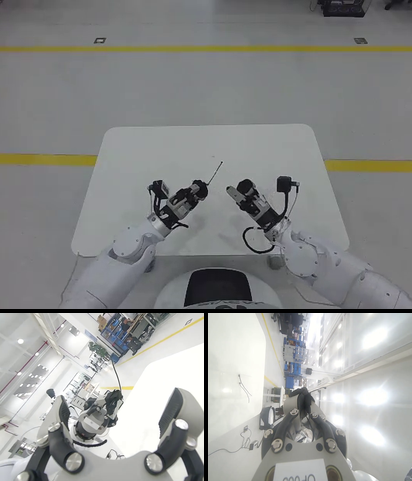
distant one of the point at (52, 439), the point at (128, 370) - the point at (128, 370)
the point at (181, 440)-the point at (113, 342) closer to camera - the point at (181, 440)
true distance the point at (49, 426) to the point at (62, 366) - 7.36 metres
